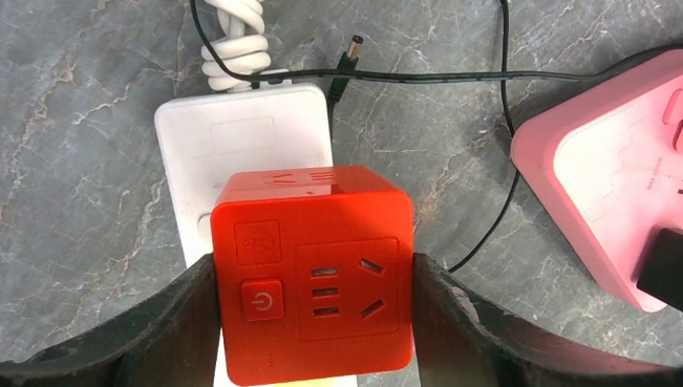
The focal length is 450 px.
Guess how far point column 529, row 126 is from the lens. Roughly is fine.

Around 224 millimeters.

i need the depth for point column 491, row 22
Roughly is fine.

Estimated at 236 millimeters.

In three-dimensional space, how far apart are point column 529, row 126 and point column 655, row 154? Roughly is fine.

61 millimeters

How far is point column 139, row 214 located from point column 491, row 22? Roughly is fine.

Roughly 210 millimeters.

